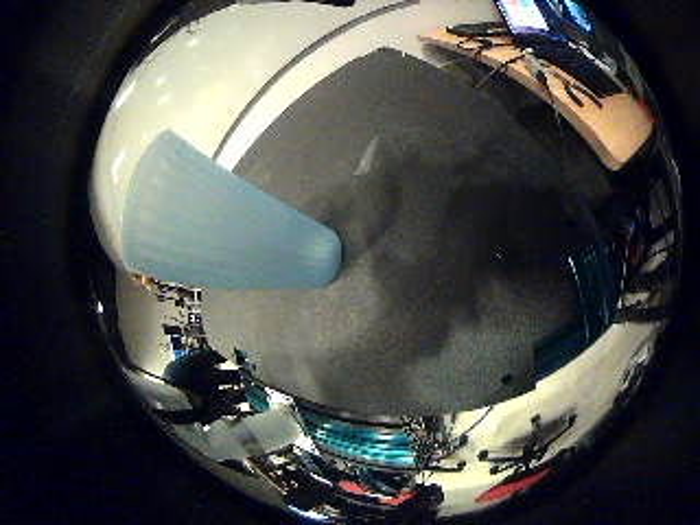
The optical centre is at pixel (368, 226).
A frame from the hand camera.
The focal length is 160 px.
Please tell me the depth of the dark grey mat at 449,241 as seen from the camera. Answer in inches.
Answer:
The dark grey mat at 449,241 lies at roughly 5.1 inches from the camera.
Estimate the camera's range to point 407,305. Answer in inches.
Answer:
Looking through the camera, point 407,305 is about 5.0 inches away.
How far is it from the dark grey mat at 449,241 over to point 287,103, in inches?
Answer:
A string stretched from the dark grey mat at 449,241 to point 287,103 would measure 33.1 inches.
